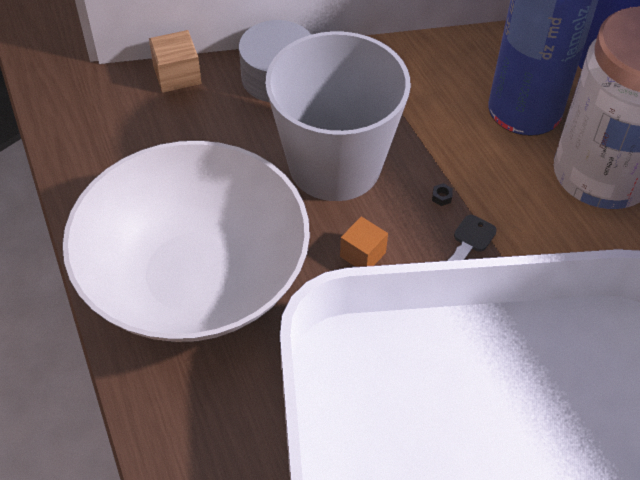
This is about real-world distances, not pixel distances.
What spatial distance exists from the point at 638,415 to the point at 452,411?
0.106m

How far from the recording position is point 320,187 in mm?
633

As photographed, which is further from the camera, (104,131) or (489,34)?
(489,34)

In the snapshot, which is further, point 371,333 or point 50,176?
point 50,176

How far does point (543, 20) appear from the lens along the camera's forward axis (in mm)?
595

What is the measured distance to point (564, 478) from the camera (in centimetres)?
52.9

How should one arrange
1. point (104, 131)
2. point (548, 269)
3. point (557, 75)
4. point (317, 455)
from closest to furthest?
point (317, 455)
point (548, 269)
point (557, 75)
point (104, 131)

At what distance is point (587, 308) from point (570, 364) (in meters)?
0.042

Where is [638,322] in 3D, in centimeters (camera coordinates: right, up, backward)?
(19.4, -5.0, -58.8)

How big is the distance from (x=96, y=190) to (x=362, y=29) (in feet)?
0.839

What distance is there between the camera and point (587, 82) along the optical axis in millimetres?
580

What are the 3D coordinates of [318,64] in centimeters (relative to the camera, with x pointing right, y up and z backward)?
(-0.1, 11.6, -63.8)

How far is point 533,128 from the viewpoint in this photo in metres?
0.670

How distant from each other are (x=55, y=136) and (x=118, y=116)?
0.046 metres

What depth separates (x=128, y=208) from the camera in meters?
0.615

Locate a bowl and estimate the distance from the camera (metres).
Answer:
[186, 240], 0.621 metres

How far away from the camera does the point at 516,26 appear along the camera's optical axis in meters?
0.613

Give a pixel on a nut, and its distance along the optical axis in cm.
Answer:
[443,190], 64.9 cm

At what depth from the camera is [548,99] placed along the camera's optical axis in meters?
0.648
